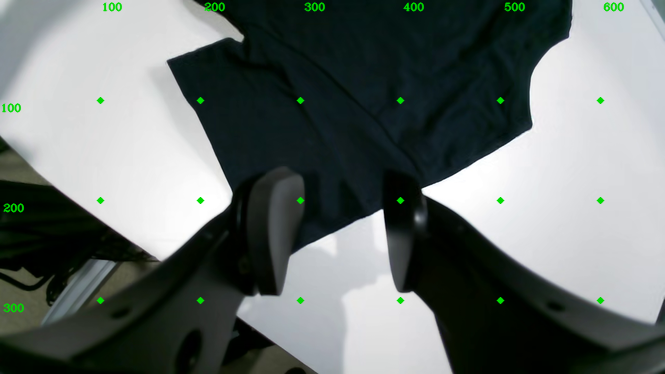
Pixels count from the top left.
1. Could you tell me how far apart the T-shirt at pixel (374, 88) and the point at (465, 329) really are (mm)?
230 millimeters
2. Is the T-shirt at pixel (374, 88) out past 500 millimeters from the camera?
no
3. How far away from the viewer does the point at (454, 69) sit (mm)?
279 millimeters
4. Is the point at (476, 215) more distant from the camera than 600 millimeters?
no
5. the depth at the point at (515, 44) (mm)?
291 millimeters
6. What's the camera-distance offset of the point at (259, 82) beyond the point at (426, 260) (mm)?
152 millimeters
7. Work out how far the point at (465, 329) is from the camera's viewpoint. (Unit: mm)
69 millimeters
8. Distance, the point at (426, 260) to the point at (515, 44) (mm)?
311 millimeters
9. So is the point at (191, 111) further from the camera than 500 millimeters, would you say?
no
